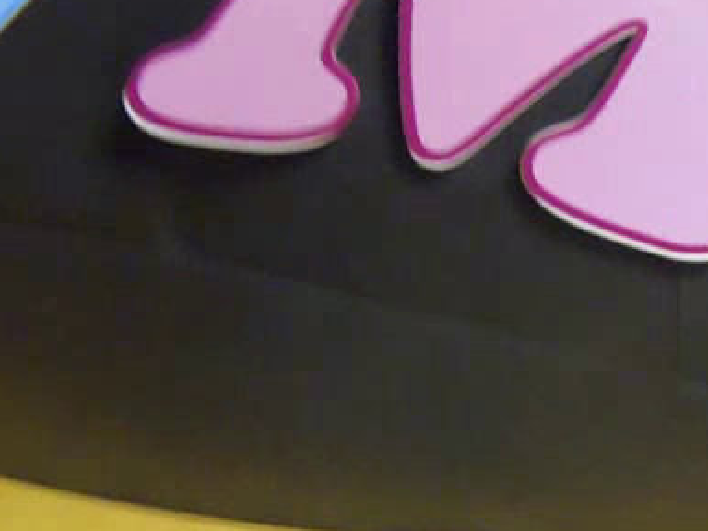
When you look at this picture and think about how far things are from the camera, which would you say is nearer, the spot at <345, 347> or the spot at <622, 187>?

The spot at <622, 187>

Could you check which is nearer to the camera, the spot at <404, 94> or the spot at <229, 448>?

The spot at <404, 94>

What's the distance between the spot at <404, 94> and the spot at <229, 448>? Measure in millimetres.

284 mm

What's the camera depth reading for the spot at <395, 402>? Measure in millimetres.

381 mm

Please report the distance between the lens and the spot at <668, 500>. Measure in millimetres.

412 mm

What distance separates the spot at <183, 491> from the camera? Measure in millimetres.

429 mm

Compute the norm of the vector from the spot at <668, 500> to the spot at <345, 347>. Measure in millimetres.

323 mm

